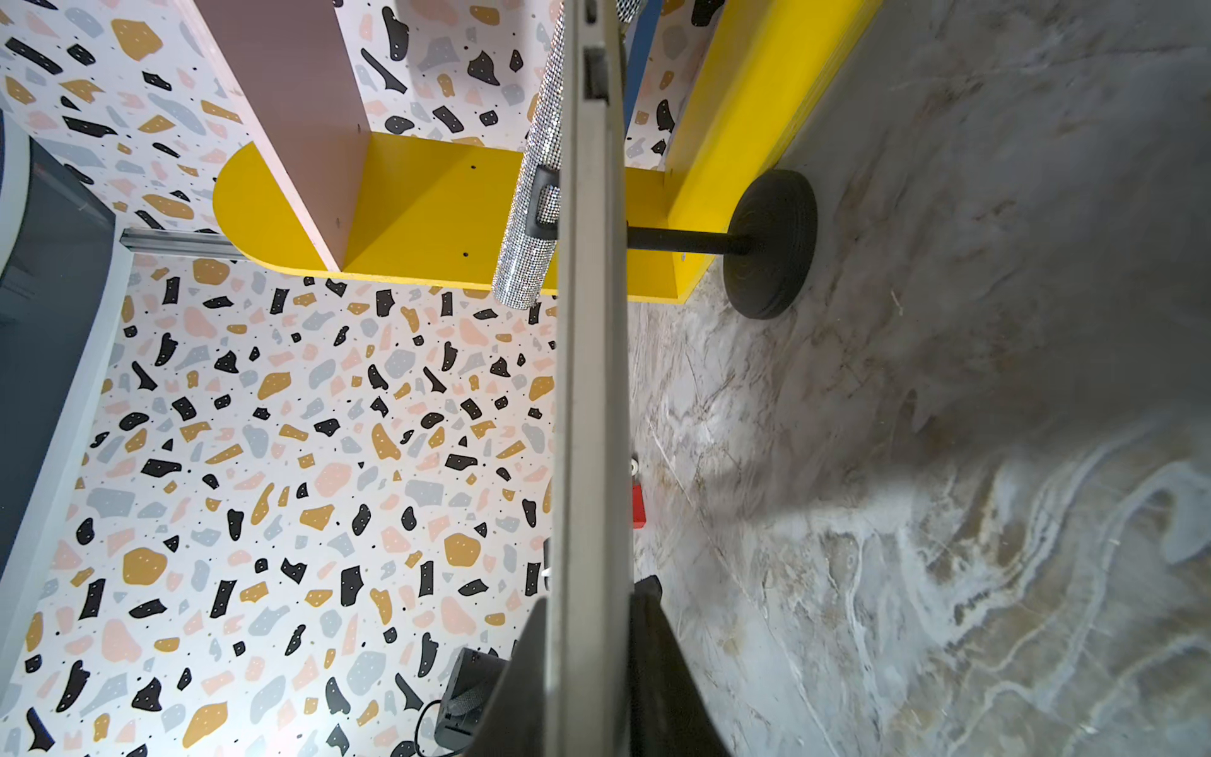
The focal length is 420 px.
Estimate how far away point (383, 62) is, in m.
0.56
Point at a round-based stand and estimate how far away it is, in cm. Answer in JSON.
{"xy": [767, 264], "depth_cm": 33.3}
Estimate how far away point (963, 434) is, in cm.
19.9
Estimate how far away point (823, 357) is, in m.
0.29
